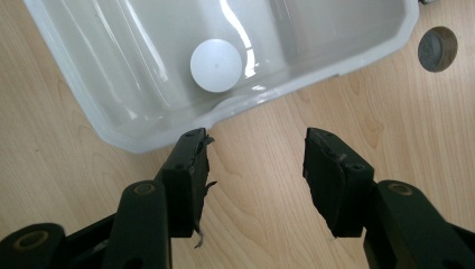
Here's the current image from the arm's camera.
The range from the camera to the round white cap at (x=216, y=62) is 18.8 cm.
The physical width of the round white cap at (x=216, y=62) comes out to 3.9 cm.
